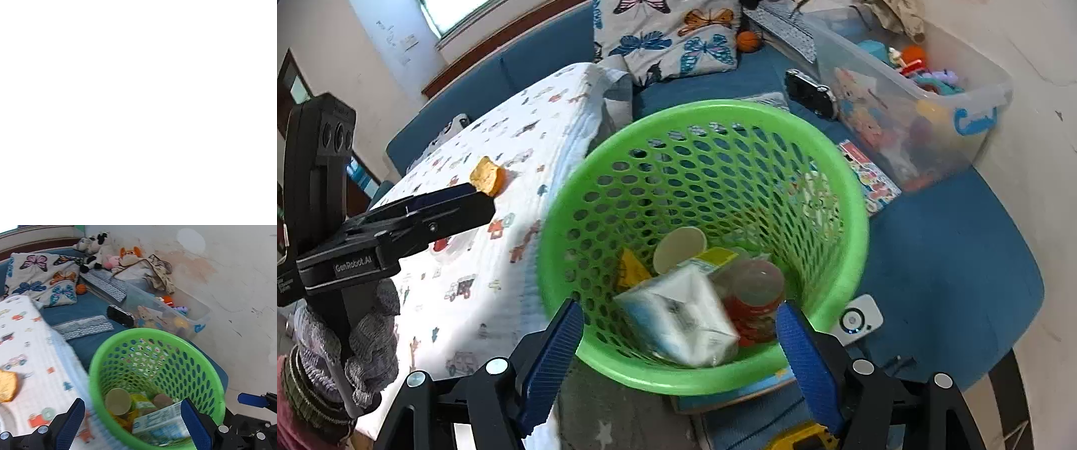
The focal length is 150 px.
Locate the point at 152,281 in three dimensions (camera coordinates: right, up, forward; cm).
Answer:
(8.9, 36.2, 88.5)

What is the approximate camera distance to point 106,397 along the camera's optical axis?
0.342 metres

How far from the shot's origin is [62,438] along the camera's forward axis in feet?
0.192

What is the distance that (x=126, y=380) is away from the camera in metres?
0.417

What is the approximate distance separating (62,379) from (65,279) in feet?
3.283

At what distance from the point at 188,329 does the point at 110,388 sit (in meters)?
0.449

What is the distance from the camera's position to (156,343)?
35.8 cm

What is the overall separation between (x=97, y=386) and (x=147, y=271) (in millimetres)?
838

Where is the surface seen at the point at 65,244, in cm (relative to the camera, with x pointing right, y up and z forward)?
(-70.6, 98.1, 114.3)

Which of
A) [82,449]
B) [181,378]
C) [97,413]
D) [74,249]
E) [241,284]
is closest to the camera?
[82,449]

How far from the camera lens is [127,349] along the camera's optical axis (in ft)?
1.101

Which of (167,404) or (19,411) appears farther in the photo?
(167,404)

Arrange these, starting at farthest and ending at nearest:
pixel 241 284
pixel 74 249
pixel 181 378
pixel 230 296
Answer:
pixel 74 249
pixel 230 296
pixel 241 284
pixel 181 378

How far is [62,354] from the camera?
23.7 cm

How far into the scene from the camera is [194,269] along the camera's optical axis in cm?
76.1

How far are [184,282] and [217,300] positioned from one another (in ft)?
0.752

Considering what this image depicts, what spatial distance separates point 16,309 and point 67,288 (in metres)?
0.714

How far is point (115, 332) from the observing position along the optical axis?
784mm

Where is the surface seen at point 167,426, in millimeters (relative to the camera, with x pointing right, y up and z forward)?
(55, -160, 230)

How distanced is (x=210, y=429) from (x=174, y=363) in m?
0.313

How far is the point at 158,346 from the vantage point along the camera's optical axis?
0.363m

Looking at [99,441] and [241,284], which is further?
[241,284]

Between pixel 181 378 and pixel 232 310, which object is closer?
pixel 181 378
